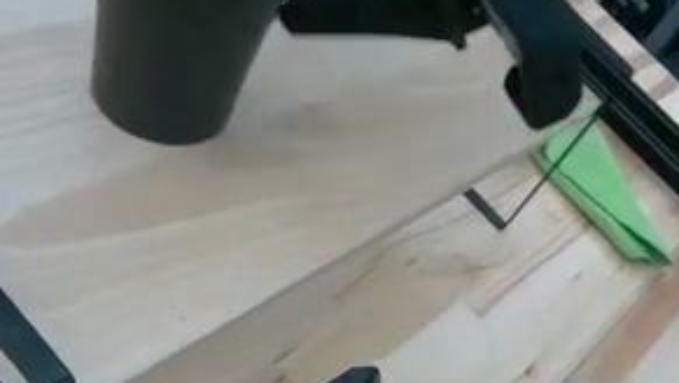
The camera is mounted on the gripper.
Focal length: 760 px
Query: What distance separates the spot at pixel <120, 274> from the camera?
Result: 30.8 cm, roughly.
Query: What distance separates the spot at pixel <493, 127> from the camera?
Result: 45.3 cm, roughly.
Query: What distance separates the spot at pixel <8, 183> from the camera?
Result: 31.8 cm, roughly.
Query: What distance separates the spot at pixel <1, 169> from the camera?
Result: 32.1 cm, roughly.
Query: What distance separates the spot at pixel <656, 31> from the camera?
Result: 232.3 cm, roughly.
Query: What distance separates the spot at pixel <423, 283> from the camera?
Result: 55.7 cm, roughly.
